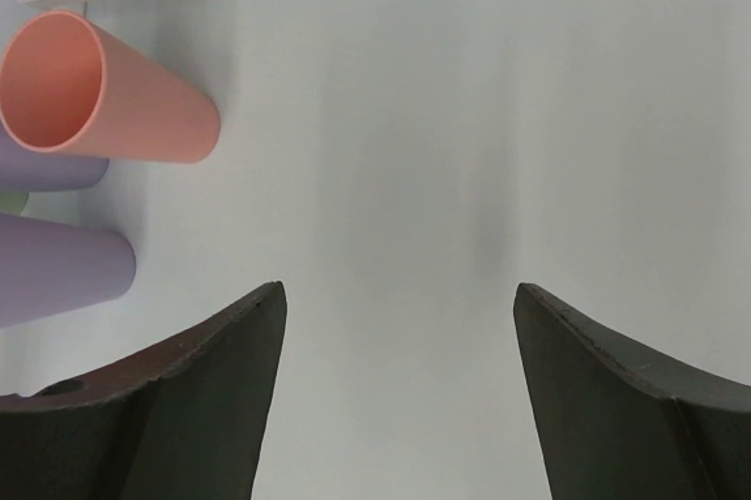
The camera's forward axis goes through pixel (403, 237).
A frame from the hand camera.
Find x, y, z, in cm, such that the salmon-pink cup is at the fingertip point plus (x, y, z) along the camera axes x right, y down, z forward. (-22.6, -11.7, 20.5)
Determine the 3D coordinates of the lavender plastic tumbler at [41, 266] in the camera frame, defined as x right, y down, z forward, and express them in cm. (-24.3, 2.1, 34.0)
